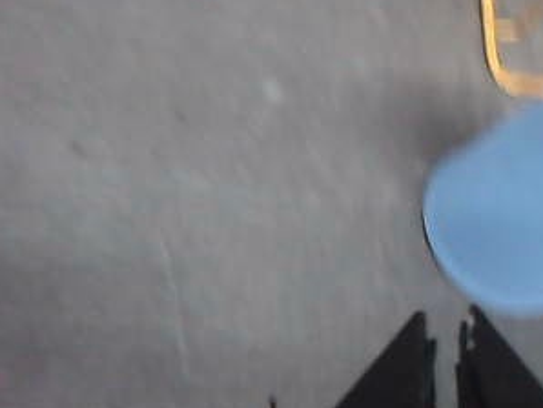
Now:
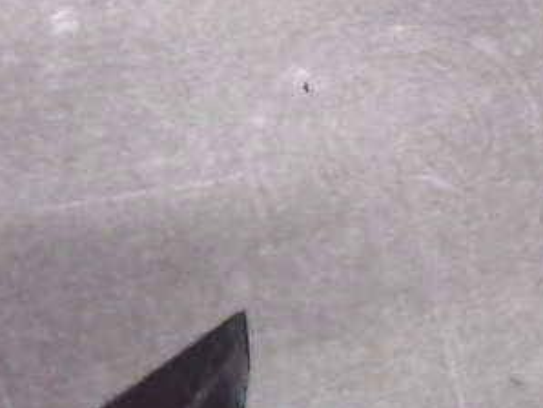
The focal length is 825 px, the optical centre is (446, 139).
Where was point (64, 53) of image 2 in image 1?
[268, 112]
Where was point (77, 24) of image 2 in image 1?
[280, 95]
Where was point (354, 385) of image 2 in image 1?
hidden
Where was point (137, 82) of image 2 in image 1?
[312, 145]
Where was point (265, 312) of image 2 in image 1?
[368, 331]
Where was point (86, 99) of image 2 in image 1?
[276, 146]
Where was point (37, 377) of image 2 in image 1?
[204, 328]
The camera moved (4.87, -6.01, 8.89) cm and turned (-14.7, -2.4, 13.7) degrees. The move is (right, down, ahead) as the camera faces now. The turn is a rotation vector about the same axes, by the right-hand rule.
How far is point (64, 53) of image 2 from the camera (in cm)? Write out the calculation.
In image 1: (268, 112)
Lens distortion: small
With the camera's turn undone = (268, 112) rotated by (14.7, 2.4, -13.7) degrees = (271, -62)
Disparity in x = 271 - 64 = 207 px
Pixels from centre = 271 - 446 = -175 px
Depth = (focal length * move right - pixels from centre * move ahead) / disparity = (825 * 4.87 - (-175) * 8.89) / 207 = (4017.75 - (-1555.75)) / 207 = 5573.5 / 207 = 26.9 cm
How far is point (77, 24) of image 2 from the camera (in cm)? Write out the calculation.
In image 1: (280, 95)
Lens distortion: small
With the camera's turn undone = (280, 95) rotated by (14.7, 2.4, -13.7) degrees = (278, -83)
Disparity in x = 278 - 77 = 201 px
Pixels from centre = 278 - 446 = -168 px
Depth = (focal length * move right - pixels from centre * move ahead) / disparity = (825 * 4.87 - (-168) * 8.89) / 201 = (4017.75 - (-1493.52)) / 201 = 5511.27 / 201 = 27.4 cm
